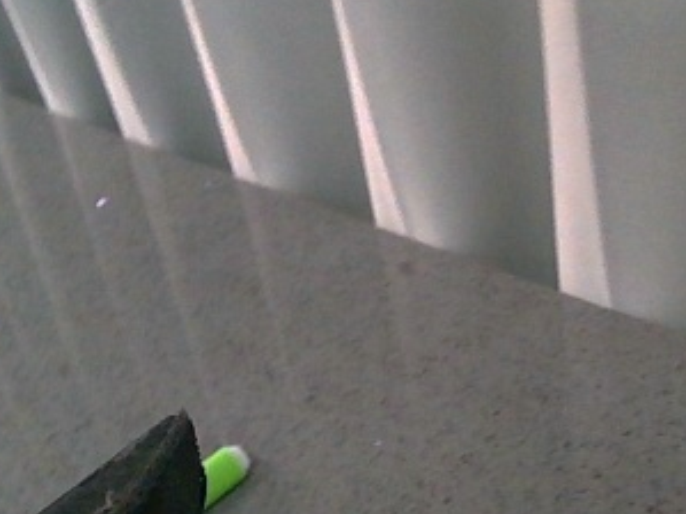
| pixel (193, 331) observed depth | 51.7 cm. |
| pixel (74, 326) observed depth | 54.7 cm. |
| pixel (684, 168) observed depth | 40.5 cm. |
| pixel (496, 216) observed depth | 52.6 cm. |
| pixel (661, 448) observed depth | 36.9 cm. |
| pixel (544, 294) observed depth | 48.4 cm. |
